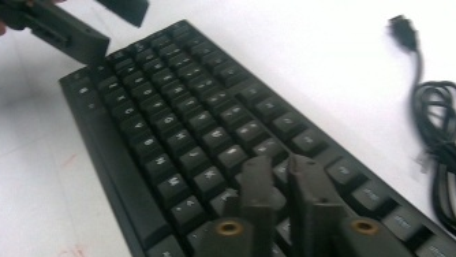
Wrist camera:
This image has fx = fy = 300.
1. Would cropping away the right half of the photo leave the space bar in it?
yes
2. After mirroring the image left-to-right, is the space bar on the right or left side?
right
